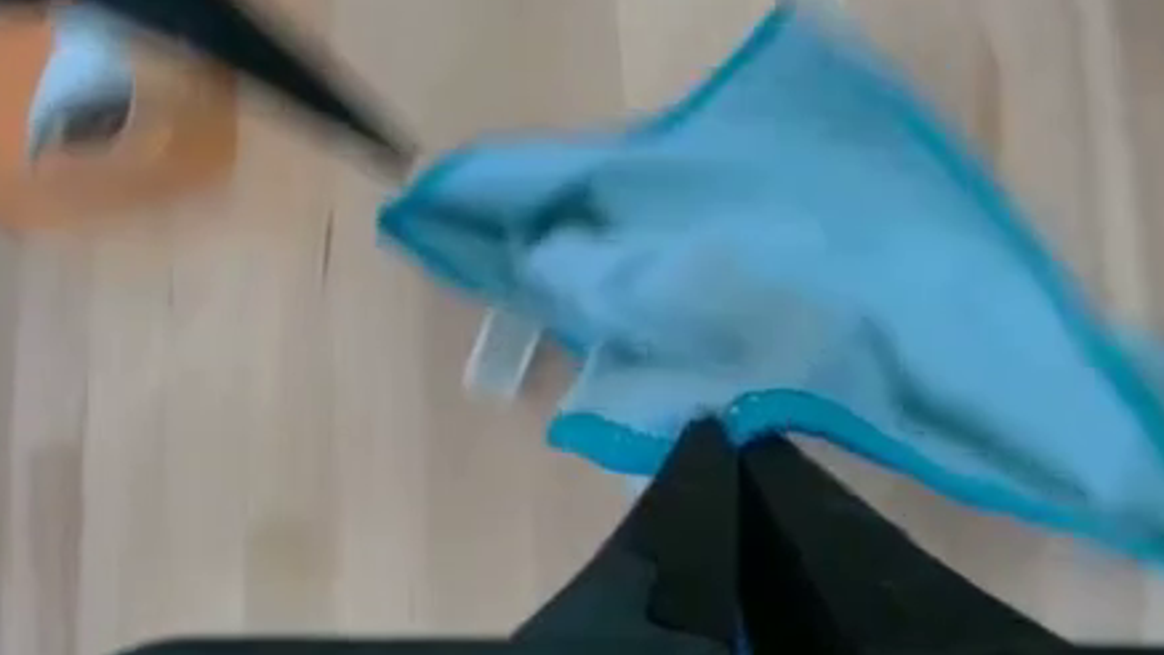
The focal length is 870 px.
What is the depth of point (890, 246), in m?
0.32
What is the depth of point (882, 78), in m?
0.33
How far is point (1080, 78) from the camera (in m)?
0.32
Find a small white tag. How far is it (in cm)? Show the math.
Position in the image: (507, 339)
Endpoints: (487, 395), (516, 318)
Apparent size = √((516 − 487)² + (395 − 318)²) = 82 px
Physical size ≈ 3.5 cm
Depth = focal length × physical size ÷ apparent size = 870 × 3.5 ÷ 82 = 37.1 cm
